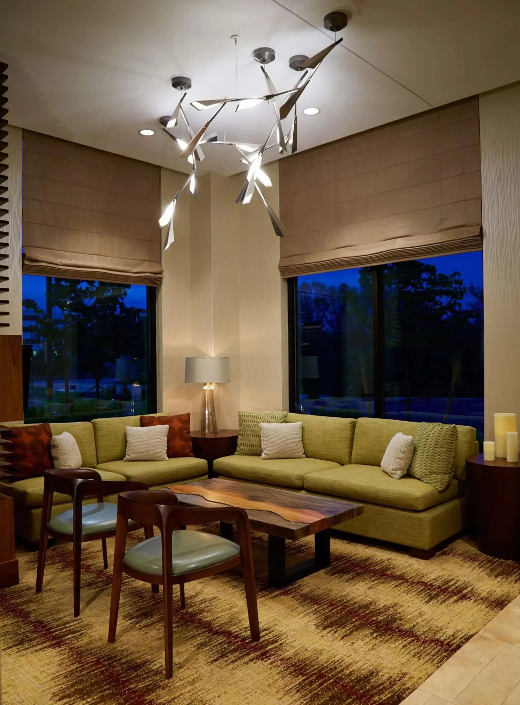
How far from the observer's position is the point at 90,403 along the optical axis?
539 cm

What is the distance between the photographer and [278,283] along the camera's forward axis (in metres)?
5.69

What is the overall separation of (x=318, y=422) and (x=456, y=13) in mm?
3195

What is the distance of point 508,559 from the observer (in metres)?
3.67

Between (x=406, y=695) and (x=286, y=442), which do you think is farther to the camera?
(x=286, y=442)

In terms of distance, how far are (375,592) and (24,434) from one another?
109 inches

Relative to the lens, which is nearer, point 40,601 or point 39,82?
point 40,601

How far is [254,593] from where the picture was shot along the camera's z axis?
8.76 feet

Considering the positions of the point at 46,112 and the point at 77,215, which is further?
the point at 77,215

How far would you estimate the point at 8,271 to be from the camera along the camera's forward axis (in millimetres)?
4598

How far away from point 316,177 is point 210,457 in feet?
9.28

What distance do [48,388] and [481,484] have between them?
3.67 metres

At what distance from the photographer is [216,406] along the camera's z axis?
5969 mm

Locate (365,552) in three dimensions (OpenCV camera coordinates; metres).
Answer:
(0.72, 1.38, 3.89)

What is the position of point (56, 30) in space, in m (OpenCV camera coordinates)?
(-1.16, -1.83, 3.22)

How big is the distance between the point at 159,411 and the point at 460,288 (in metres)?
3.11

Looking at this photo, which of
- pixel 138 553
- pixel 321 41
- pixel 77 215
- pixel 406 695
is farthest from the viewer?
pixel 77 215

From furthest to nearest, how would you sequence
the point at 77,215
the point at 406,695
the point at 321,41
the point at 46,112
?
the point at 77,215, the point at 46,112, the point at 321,41, the point at 406,695

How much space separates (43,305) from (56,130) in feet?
4.89

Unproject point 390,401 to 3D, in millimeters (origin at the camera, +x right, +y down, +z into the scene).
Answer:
(1157, 439, 5031)

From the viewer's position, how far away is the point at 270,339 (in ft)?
18.8

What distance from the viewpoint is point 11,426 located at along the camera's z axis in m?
4.35

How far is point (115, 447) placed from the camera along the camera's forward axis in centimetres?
499
